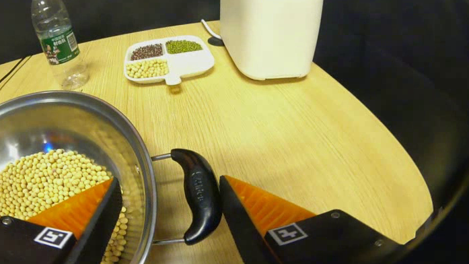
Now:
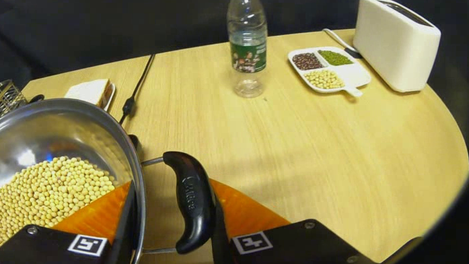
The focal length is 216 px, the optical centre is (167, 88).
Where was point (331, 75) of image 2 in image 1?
[156, 64]
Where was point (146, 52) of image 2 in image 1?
[28, 53]
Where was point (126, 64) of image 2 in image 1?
[7, 65]
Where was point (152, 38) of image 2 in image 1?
[30, 39]
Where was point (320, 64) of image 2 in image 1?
[159, 54]
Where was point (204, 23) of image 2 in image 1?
[75, 23]
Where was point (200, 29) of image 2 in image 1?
hidden
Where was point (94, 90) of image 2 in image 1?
out of view
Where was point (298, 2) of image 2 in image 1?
out of view
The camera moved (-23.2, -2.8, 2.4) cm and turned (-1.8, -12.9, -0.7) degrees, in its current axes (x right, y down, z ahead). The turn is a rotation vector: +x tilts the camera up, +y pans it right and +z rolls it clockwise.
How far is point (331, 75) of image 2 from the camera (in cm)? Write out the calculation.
Same point in image 1: (156, 64)
Lens distortion: too large to triangulate
Depth by eye ≈ 30.6 cm
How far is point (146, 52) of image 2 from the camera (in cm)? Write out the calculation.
Same point in image 1: (28, 53)
Lens distortion: too large to triangulate
Depth by eye ≈ 63.1 cm
